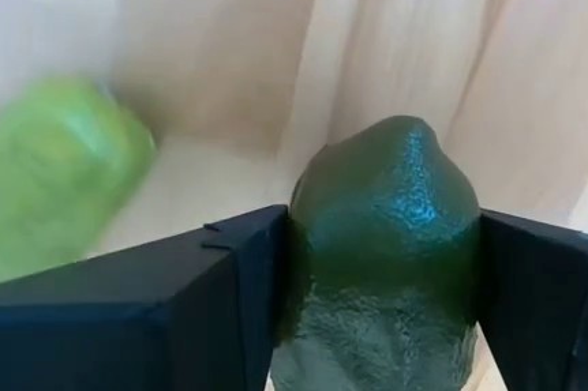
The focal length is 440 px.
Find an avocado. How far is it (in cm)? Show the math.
Pixel: (375, 327)
Edge pixels: (289, 252), (478, 260)
Span in pixels = sqrt((478 - 289)^2 + (260 - 252)^2) = 189 px
Actual span: about 4.0 cm
Distance = focal length * actual span / span in pixels = 440 * 4.0 / 189 = 9.3 cm
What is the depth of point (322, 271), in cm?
9.0
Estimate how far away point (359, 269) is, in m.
0.088
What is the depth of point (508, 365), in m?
0.086
